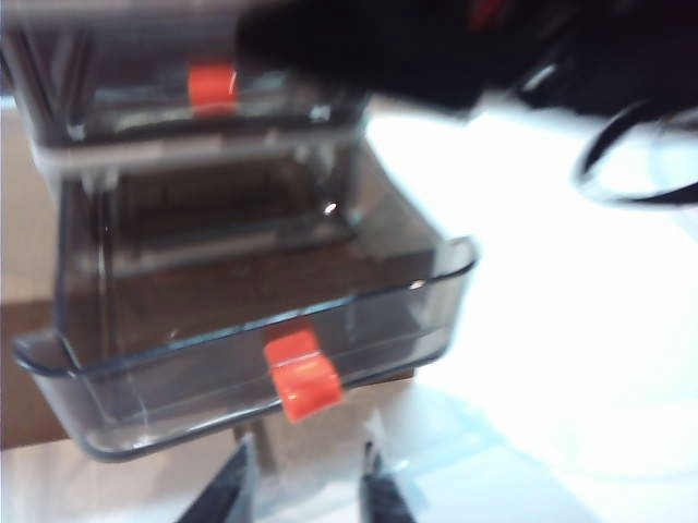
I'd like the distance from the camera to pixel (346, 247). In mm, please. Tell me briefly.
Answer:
Looking through the camera, pixel (346, 247) is about 251 mm away.
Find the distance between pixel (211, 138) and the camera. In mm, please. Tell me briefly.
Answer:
Relative to the camera, pixel (211, 138) sits at a depth of 197 mm.
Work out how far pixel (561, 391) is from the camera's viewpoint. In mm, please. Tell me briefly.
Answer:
From where the picture was taken, pixel (561, 391) is about 300 mm away.
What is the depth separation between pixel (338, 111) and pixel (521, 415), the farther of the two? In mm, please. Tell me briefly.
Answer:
The extra depth of pixel (521, 415) over pixel (338, 111) is 76 mm.
